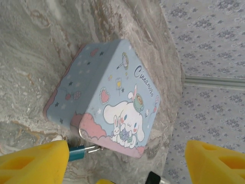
The distance from the camera to the padlock at (76, 152) comes out to 222 mm.
Relative to where the gripper currently aims, the padlock at (76, 152) lies 73 mm to the left and 105 mm down.
